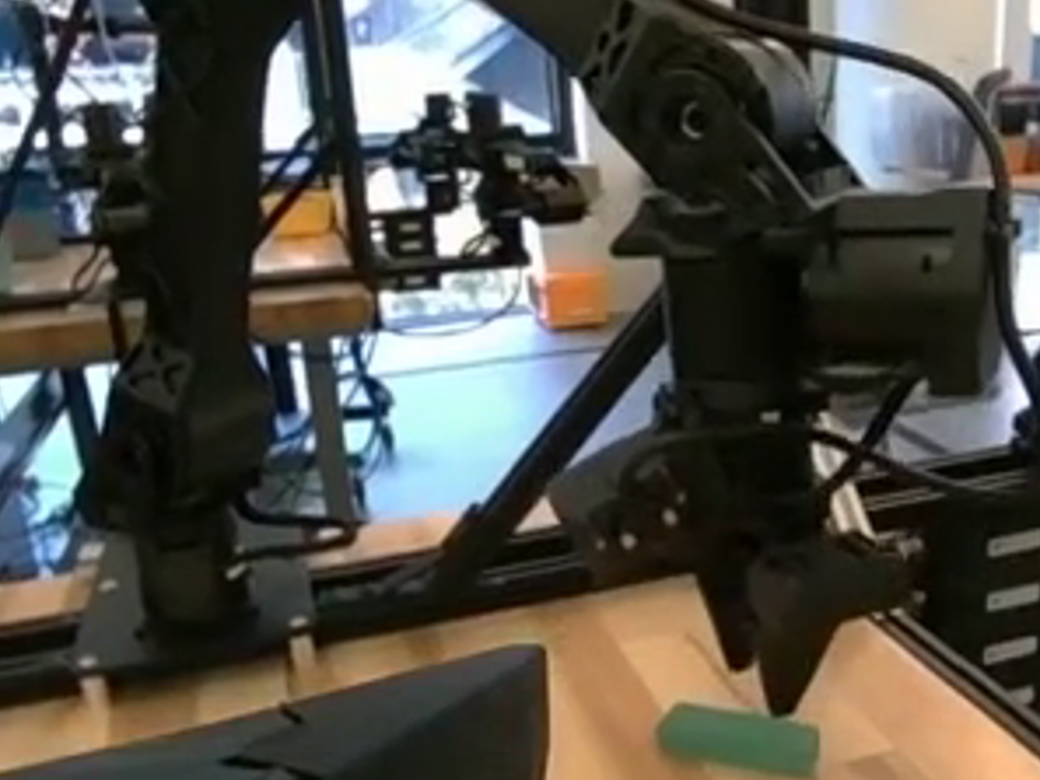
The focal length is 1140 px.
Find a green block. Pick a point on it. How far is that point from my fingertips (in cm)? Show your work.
Where the fingertips would meet: at (796, 692), depth ~ 11.0 cm
Green block: at (744, 739), depth ~ 53.1 cm
Ahead = object depth - fingertip depth = 53.1 - 11.0 = 42.1 cm
Right of the fingertips ~ 1.5 cm
Down from the fingertips ~ 9.6 cm
Straight-line distance = sqrt(ahead**2 + right**2 + down**2) = sqrt(42.1**2 + 1.5**2 + 9.6**2) = 43.2 cm
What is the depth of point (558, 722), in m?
0.57
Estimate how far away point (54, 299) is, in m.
1.80
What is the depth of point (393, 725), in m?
0.08
